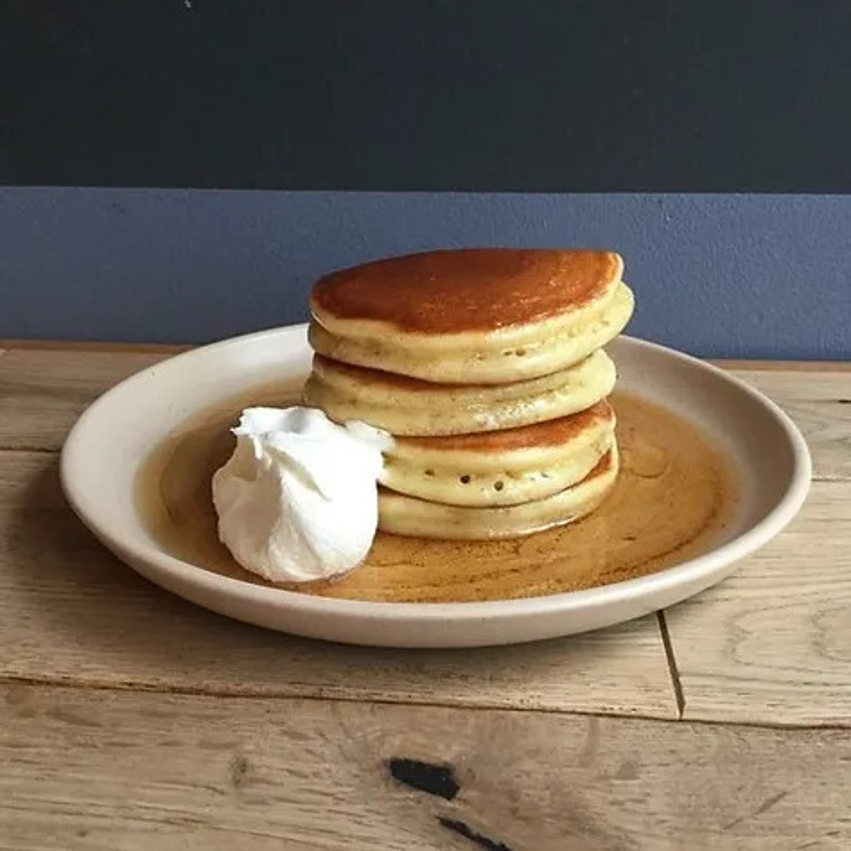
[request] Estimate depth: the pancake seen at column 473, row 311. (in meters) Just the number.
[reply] 0.627
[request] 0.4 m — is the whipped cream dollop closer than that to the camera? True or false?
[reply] False
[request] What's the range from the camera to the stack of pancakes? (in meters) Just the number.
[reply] 0.622
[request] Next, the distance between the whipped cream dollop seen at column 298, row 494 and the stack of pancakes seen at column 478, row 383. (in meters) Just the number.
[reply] 0.072
